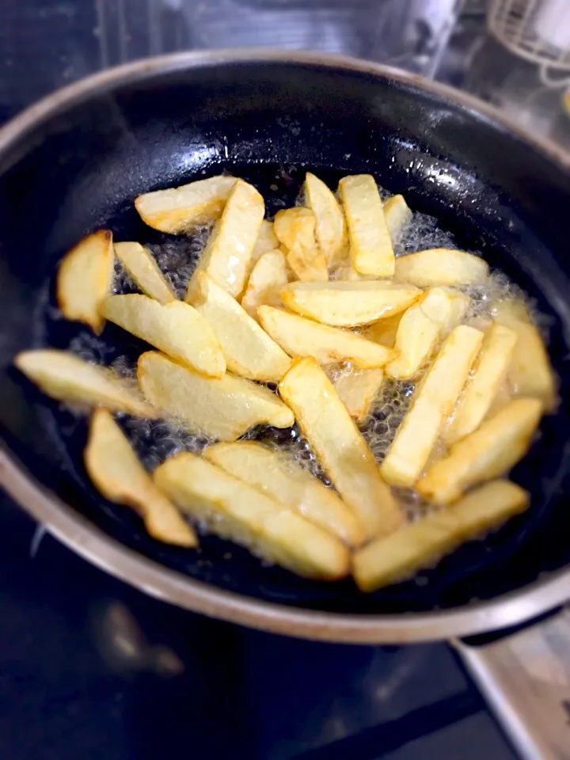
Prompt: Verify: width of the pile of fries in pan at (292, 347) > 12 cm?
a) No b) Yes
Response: b

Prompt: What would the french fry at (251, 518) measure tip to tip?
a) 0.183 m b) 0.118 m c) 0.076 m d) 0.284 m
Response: c

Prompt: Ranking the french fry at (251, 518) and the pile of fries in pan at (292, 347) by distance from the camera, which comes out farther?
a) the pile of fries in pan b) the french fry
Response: a

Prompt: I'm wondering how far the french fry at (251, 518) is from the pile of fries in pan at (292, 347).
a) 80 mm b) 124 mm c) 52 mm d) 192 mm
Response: a

